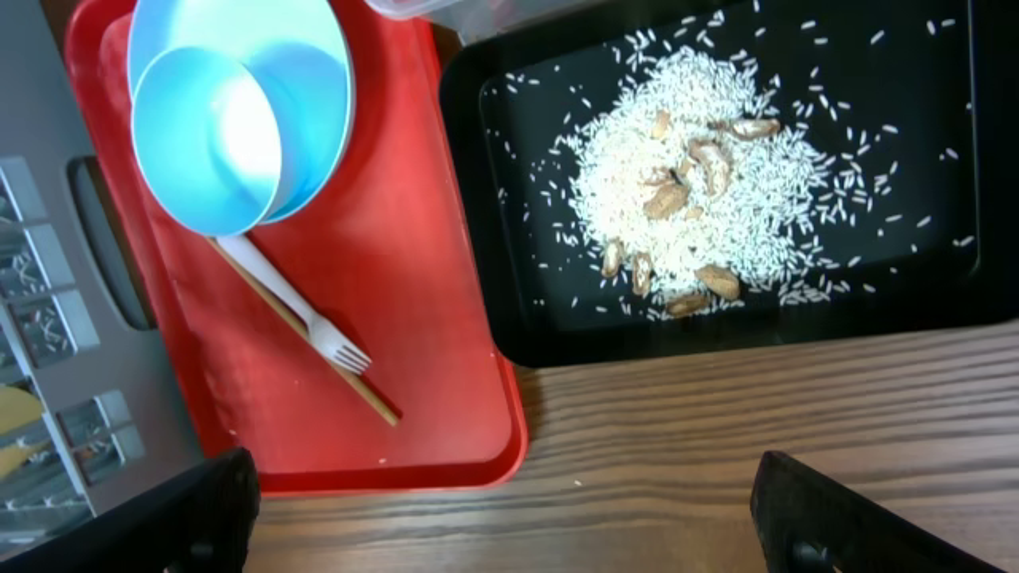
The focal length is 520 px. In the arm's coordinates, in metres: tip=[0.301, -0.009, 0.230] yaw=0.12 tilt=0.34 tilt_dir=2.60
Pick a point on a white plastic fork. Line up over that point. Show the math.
White plastic fork: at (330, 343)
Where the gripper would land: (609, 261)
Error right in the image ≈ -0.200 m
Error up in the image ≈ -0.074 m
Image right, in the arm's axes = (cos(yaw), sin(yaw)) = (cos(0.12), sin(0.12)) = (0.993, 0.120)
Image up, in the arm's axes = (-sin(yaw), cos(yaw)) = (-0.120, 0.993)
Move = error right × image right + error up × image up = -0.200 × (0.993, 0.120) + (-0.074) × (-0.120, 0.993) = (-0.190, -0.097) m
Goal = tip + move = (0.301, -0.009) + (-0.190, -0.097) = (0.111, -0.106) m
Distance to move = √((-0.190)² + (-0.097)²) = 0.213 m
Already lined up (within 0.02 m)? 0.213 ≥ 0.02, so no
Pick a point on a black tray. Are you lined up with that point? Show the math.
Black tray: at (911, 81)
Where the gripper would land: (609, 261)
Error right in the image ≈ 0.143 m
Error up in the image ≈ 0.099 m
Image right, in the arm's axes = (cos(yaw), sin(yaw)) = (cos(0.12), sin(0.12)) = (0.993, 0.120)
Image up, in the arm's axes = (-sin(yaw), cos(yaw)) = (-0.120, 0.993)
Move = error right × image right + error up × image up = 0.143 × (0.993, 0.120) + 0.099 × (-0.120, 0.993) = (0.130, 0.115) m
Goal = tip + move = (0.301, -0.009) + (0.130, 0.115) = (0.431, 0.106) m
Distance to move = √(0.130² + 0.115²) = 0.174 m
Lined up (within 0.02 m)? 0.174 ≥ 0.02, so no
